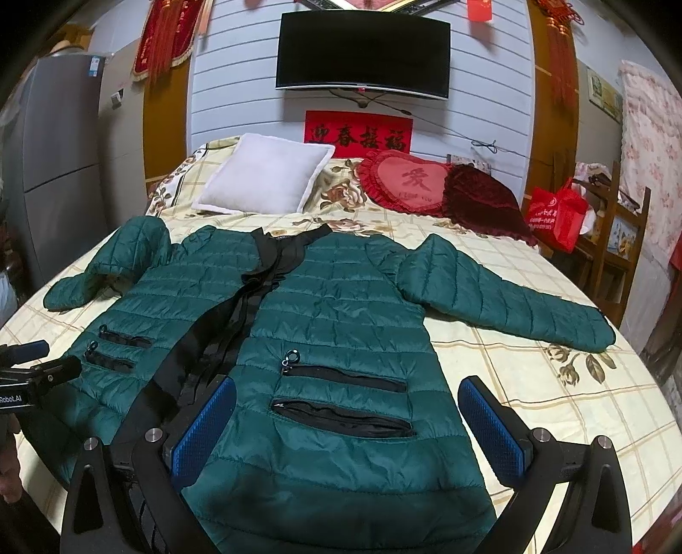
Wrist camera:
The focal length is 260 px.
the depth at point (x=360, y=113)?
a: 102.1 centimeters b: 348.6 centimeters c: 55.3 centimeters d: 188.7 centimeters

a

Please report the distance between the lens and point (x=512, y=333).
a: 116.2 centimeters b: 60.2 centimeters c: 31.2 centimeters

c

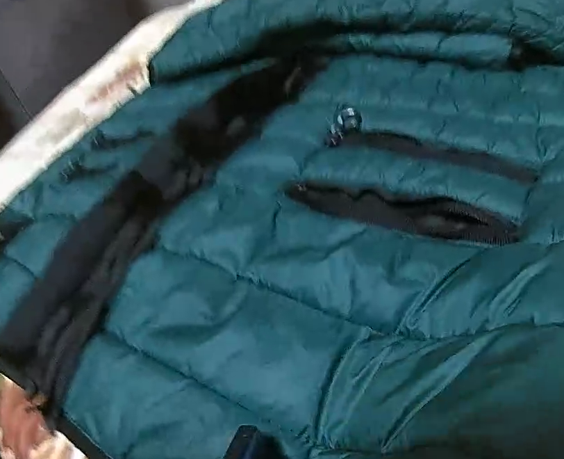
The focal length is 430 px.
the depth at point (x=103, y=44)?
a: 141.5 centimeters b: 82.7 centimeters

a

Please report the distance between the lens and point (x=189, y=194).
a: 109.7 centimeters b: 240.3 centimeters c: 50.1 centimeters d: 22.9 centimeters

d

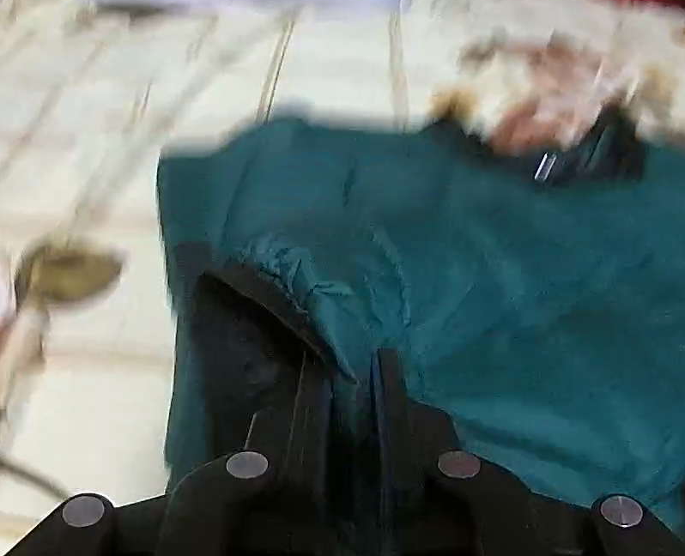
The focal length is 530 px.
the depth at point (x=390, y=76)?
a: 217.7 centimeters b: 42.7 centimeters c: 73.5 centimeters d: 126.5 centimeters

b

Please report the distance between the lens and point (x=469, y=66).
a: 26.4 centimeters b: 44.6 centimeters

b

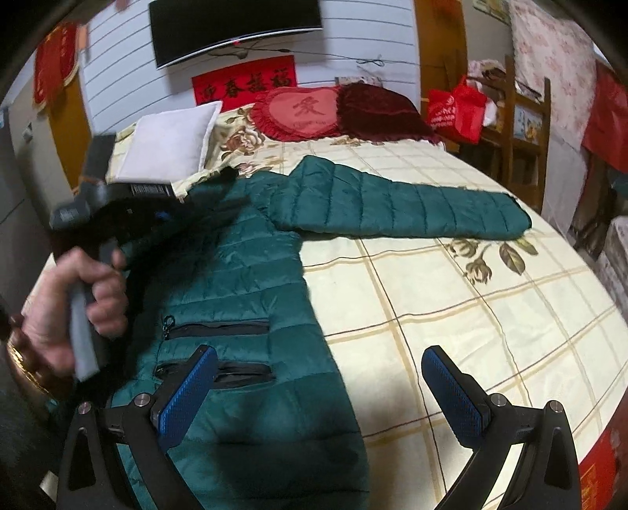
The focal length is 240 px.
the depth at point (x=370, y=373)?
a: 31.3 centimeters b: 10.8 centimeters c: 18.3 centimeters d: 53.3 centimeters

c

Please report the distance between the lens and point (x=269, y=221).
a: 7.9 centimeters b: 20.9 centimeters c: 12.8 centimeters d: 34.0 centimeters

d

